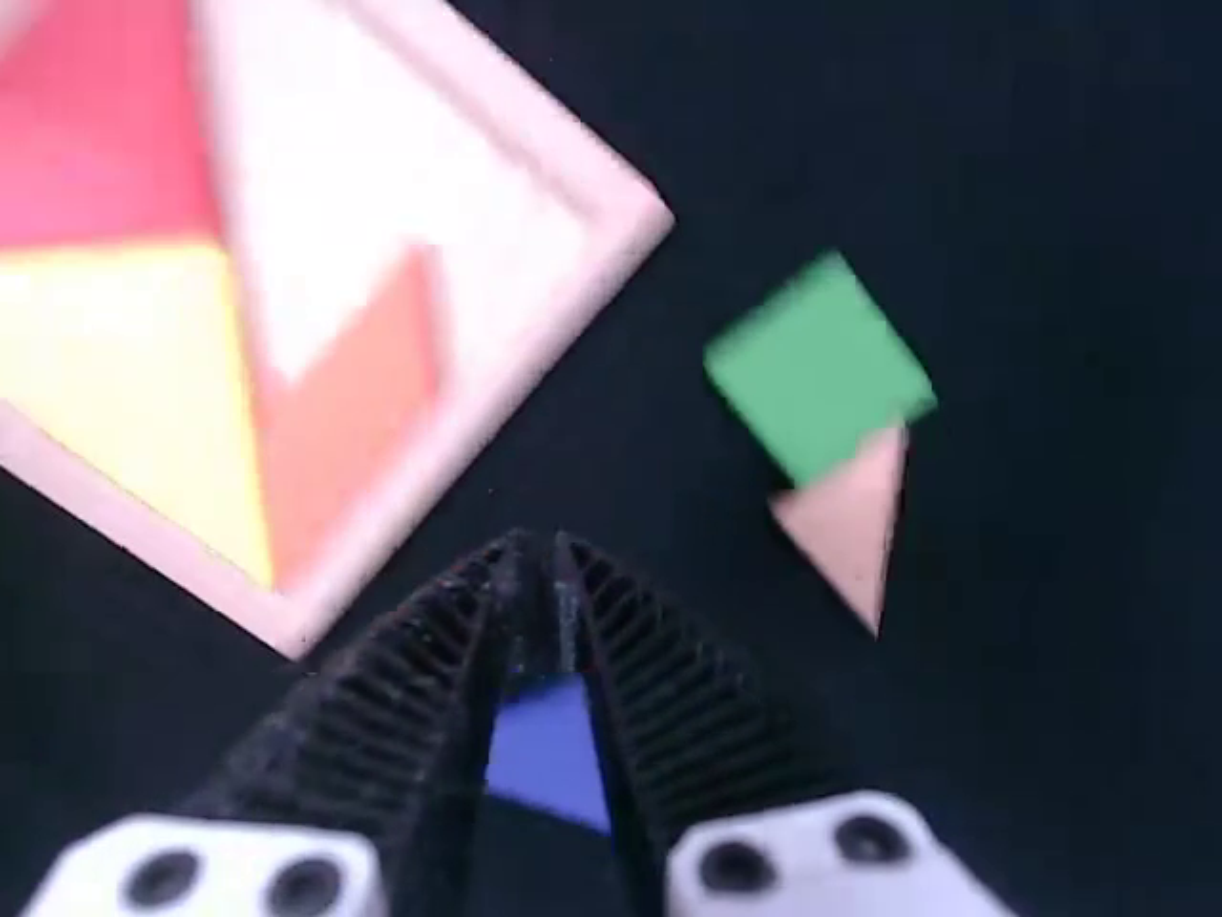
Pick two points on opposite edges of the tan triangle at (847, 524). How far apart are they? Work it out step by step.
Actual size ≈ 2.7 cm
Endpoints: (772, 512), (893, 532)
Size in the image = √((893 - 772)² + (532 - 512)²) = 123 px
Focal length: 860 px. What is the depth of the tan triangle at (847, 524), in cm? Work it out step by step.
Depth = focal length × actual size / size in the image = 860 × 2.7 / 123 = 18.9 cm
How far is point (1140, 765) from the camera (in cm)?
21.9
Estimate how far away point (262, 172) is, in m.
0.169
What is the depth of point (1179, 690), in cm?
21.7
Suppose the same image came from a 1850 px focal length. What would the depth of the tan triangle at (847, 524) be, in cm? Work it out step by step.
Depth = focal length × actual size / size in the image = 1850 × 2.7 / 123 = 40.6 cm
